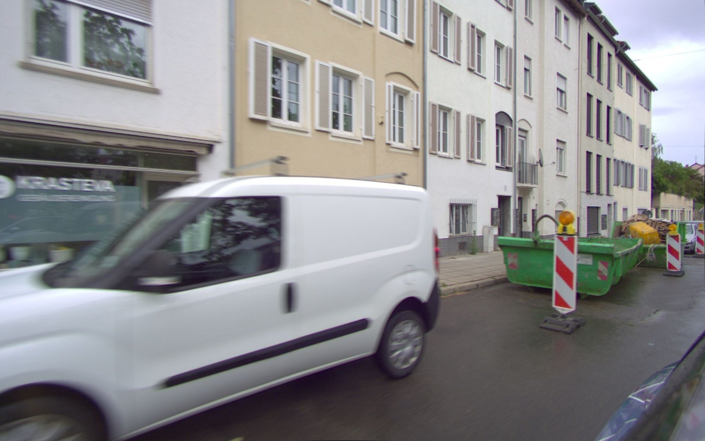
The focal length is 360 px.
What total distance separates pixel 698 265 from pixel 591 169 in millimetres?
10833

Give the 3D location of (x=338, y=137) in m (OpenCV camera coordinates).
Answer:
(-0.24, -1.98, 9.54)

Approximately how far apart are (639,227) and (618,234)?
2.66 ft

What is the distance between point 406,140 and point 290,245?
9.46m

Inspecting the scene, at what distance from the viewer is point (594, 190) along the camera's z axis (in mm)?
21597

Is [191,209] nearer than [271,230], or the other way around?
[191,209]

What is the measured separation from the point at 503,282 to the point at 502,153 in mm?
8284

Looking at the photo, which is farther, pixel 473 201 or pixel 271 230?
pixel 473 201

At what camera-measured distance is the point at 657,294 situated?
24.7 ft

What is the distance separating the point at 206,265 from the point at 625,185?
1246 inches

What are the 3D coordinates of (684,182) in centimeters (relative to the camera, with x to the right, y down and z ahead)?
(3940, -386, 4270)

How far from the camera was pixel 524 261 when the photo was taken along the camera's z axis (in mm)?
7520

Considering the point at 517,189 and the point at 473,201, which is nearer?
the point at 473,201

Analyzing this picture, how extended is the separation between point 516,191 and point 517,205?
2.90ft

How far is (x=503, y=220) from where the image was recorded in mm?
15767

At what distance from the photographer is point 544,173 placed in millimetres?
17426

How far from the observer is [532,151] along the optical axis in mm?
16978

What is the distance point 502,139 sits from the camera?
15.4 m

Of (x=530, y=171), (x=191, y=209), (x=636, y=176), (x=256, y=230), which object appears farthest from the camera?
(x=636, y=176)

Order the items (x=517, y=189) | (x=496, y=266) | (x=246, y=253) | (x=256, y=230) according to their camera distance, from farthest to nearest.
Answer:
1. (x=517, y=189)
2. (x=496, y=266)
3. (x=246, y=253)
4. (x=256, y=230)

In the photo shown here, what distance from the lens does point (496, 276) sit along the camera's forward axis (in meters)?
8.90

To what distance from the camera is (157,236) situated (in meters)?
2.18

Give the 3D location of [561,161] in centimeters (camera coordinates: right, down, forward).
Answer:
(1117, -278, 1905)
